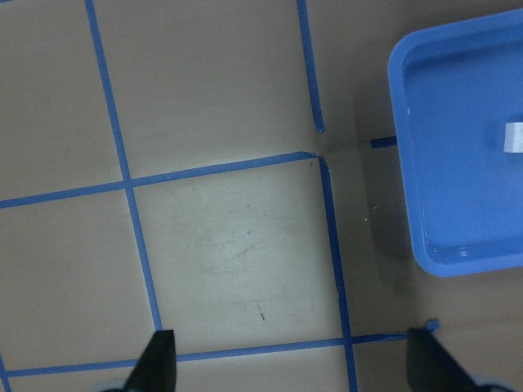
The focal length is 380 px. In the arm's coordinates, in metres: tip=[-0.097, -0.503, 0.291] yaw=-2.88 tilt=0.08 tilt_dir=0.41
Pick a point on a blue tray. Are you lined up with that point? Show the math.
Blue tray: pixel (456, 73)
Spot straight below the gripper: (296, 213)
Offset right in the picture ≈ 0.177 m
Offset up in the picture ≈ 0.155 m
Picture right, in the arm's axes = (cos(yaw), sin(yaw)) = (cos(-2.88), sin(-2.88)) = (-0.966, -0.259)
Picture up, in the arm's axes = (-sin(yaw), cos(yaw)) = (0.259, -0.966)
Move = offset right × picture right + offset up × picture up = 0.177 × (-0.966, -0.259) + 0.155 × (0.259, -0.966) = (-0.131, -0.196) m
Goal = tip + move = (-0.097, -0.503) + (-0.131, -0.196) = (-0.228, -0.699) m
Distance to move = √((-0.131)² + (-0.196)²) = 0.236 m
Lined up (within 0.02 m)? 0.236 ≥ 0.02, so no
